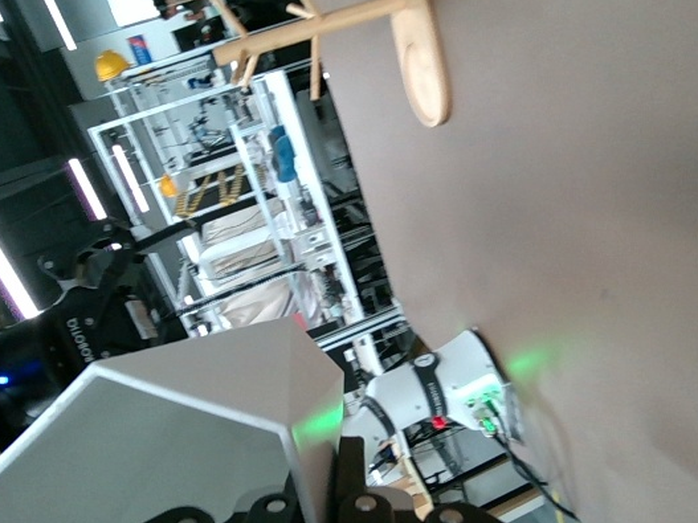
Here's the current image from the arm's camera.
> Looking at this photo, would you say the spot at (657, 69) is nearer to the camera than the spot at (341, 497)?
No.
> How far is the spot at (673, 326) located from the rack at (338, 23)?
57.2 centimetres.
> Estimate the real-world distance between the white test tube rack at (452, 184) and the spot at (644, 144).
I can't find the white test tube rack in this picture.
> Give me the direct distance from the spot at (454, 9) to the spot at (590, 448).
64.3 centimetres.
